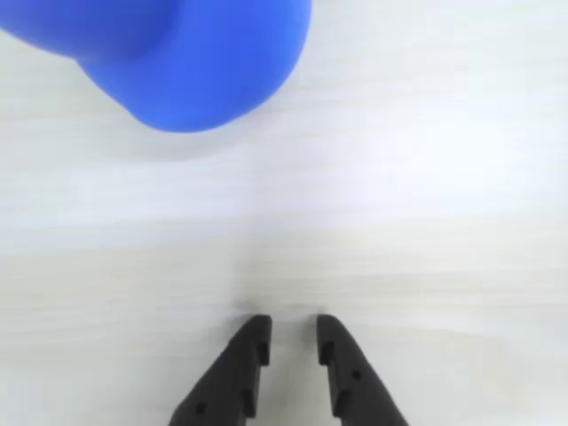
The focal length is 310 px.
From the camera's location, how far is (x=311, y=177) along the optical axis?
0.12 m

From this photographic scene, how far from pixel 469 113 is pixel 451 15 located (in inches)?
1.48

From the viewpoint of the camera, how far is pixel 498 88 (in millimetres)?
112

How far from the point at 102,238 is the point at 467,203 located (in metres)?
0.14

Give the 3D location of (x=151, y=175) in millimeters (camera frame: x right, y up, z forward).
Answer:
(-42, 23, 121)

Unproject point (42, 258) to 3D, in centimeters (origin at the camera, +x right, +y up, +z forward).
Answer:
(-8.7, -1.0, 12.4)

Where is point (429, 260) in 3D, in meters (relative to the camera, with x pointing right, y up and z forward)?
(0.063, -0.010, 0.113)

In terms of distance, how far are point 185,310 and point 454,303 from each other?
10.0 centimetres

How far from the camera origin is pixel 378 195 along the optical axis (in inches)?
4.52

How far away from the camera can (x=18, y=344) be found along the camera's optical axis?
0.12 m

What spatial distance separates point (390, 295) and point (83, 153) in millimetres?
131

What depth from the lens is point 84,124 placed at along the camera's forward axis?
123mm

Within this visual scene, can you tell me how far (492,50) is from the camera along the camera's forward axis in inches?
4.42

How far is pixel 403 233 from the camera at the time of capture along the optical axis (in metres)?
0.11

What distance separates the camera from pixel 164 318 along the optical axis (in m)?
0.12

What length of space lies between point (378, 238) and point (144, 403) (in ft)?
0.36

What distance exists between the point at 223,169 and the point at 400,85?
2.87 inches

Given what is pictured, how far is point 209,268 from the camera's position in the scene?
119 millimetres
